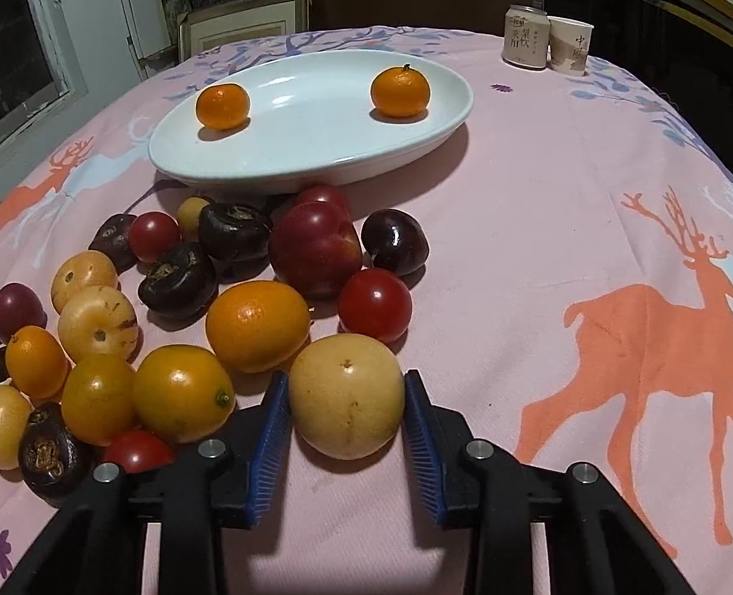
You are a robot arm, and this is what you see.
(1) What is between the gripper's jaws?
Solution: A round, pale yellow fruit.
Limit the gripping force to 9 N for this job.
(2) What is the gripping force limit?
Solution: The gripping force limit is 9 N.
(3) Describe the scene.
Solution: A gripper is closed around a pale round fruit beside a cluster of small red, orange, yellow and dark fruits. Behind them, a white dish holds two small orange fruits. A can and a paper cup stand at the far side of the table.
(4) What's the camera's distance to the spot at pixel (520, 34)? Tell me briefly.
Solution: About 360 millimeters from the camera.
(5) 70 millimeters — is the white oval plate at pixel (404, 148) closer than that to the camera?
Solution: No.
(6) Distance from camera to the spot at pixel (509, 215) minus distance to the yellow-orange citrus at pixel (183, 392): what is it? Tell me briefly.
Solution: The spot at pixel (509, 215) is farther by 87 millimeters.
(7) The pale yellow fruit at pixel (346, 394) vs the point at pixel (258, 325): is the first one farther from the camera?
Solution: No.
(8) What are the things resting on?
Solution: They are on a table covered with a pink cloth printed with deer and branches.
